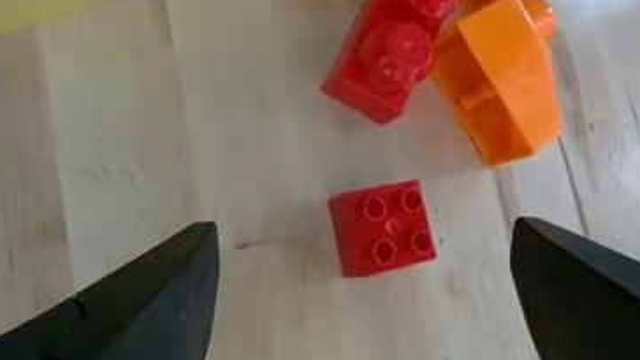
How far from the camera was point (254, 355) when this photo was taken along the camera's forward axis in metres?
0.208

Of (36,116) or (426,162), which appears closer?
(36,116)

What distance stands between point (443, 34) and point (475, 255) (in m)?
0.096

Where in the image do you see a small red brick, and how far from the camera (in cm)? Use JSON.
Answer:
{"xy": [378, 227], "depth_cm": 21.4}

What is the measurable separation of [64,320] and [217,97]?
15.8cm

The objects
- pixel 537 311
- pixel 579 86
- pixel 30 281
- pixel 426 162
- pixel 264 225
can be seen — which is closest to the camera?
pixel 537 311

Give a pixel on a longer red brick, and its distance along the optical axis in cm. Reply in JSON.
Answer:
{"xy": [387, 64], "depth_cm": 21.0}

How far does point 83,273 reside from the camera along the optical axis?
0.634 ft

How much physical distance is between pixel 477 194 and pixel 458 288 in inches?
1.69

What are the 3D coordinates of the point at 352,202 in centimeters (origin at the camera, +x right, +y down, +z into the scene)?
(1.2, 0.8, 21.2)

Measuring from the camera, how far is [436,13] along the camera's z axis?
0.221 m

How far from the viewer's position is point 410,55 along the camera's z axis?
0.211 metres

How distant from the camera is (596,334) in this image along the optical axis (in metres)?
0.081

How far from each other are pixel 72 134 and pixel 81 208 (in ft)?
0.085

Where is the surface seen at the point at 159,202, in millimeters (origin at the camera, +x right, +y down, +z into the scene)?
(-57, 8, 206)

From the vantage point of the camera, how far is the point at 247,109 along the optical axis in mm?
223

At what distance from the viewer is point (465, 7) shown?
269mm

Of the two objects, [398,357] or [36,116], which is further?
[398,357]

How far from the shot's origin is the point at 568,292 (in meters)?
0.087
